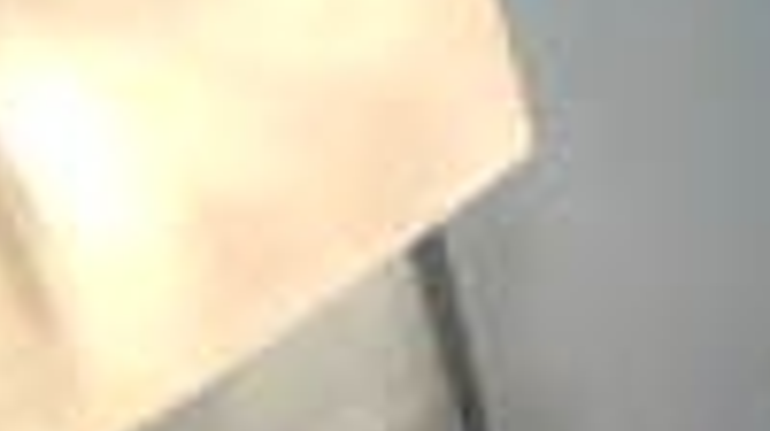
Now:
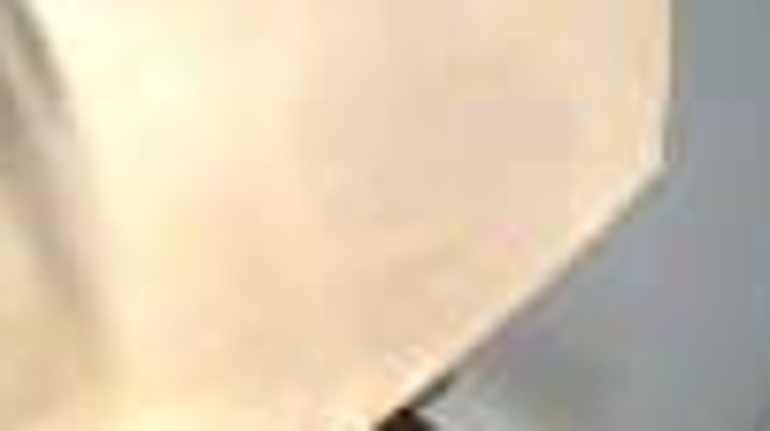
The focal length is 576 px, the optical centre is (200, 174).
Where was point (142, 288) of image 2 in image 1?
[36, 193]
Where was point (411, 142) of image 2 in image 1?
[229, 105]
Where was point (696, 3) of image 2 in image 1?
[659, 36]
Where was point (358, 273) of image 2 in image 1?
[202, 201]
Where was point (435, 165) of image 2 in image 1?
[255, 123]
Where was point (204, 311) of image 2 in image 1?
[81, 215]
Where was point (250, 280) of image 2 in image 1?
[113, 196]
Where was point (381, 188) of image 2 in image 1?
[209, 137]
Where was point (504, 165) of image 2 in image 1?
[327, 128]
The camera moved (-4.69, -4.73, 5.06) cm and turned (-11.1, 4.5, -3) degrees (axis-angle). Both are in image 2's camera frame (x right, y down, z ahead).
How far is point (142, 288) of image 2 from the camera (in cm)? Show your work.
Same point in image 1: (36, 193)
Lens distortion: small
Without the rotation = (36, 193) rotated by (11.1, -4.5, 3) degrees = (-15, 69)
Shift in y = 69 − 288 = -219 px
Pixels from centre = 69 − 174 = -105 px
Depth = (focal length × move down − pixels from centre × move ahead) ÷ shift = (576 × (-4.73) − (-105) × 5.06) ÷ (-219) = (-2724.48 − (-531.3)) ÷ (-219) = -2193.18 ÷ (-219) = 10.0 cm
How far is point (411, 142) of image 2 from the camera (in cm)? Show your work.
Same point in image 1: (229, 105)
Lens distortion: small
Without the rotation = (229, 105) rotated by (11.1, -4.5, 3) degrees = (191, -12)
Shift in x = 191 − 411 = -220 px
Pixels from centre = 191 − 200 = -9 px
Depth = (focal length × move right − pixels from centre × move ahead) ÷ shift = (576 × (-4.69) − (-9) × 5.06) ÷ (-220) = (-2701.44 − (-45.54)) ÷ (-220) = -2655.9 ÷ (-220) = 12.1 cm
